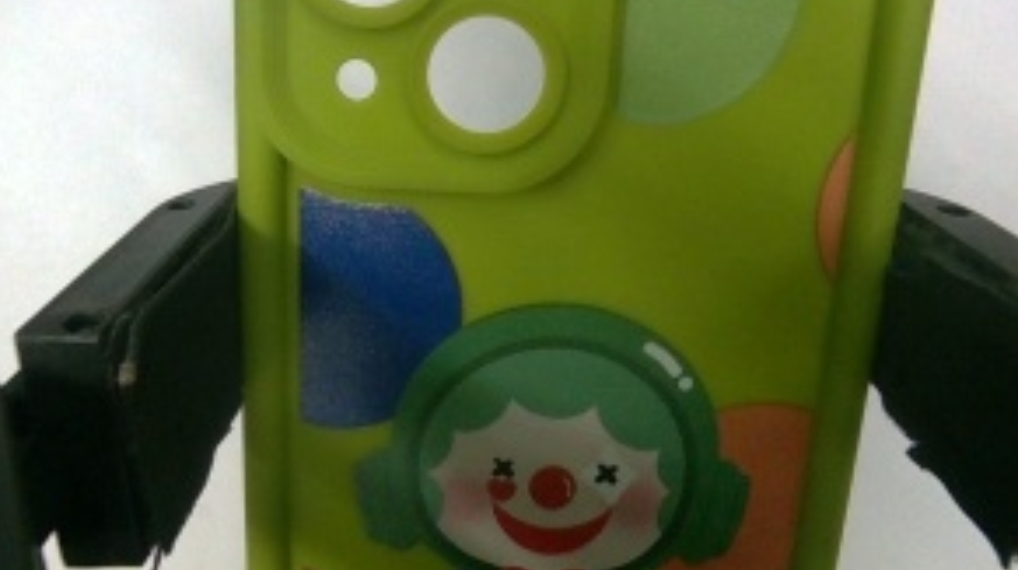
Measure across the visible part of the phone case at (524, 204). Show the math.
True span ≈ 6.9 cm
Opposite edges: (239, 204), (897, 204)
Span in pixels = 897 - 239 = 658 px
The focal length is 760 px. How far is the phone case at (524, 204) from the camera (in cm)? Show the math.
Distance from the camera = focal length · true span / span in pixels = 760 · 6.9 / 658 = 8.0 cm
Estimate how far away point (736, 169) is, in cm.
7.8
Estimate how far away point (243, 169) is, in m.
0.081
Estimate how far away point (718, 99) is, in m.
0.077
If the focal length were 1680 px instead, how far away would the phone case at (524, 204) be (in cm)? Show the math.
Distance from the camera = focal length · true span / span in pixels = 1680 · 6.9 / 658 = 17.6 cm
